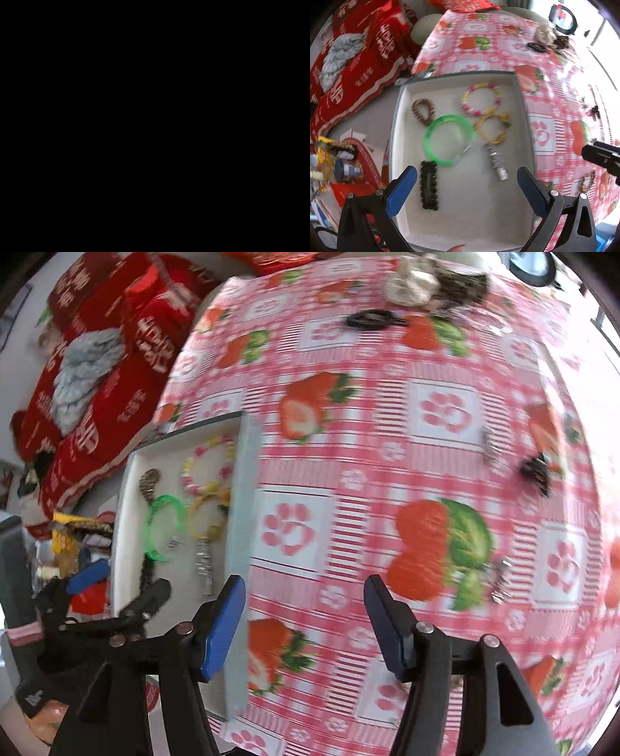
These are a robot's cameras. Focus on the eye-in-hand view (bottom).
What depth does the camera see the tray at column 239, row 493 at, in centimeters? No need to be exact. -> About 19 centimeters
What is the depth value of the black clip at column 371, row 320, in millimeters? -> About 224 millimeters
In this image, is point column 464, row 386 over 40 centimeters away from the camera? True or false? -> False
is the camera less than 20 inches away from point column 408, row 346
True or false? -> True
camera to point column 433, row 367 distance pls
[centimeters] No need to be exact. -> About 19 centimeters
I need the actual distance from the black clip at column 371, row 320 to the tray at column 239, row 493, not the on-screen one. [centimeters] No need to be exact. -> About 25 centimeters
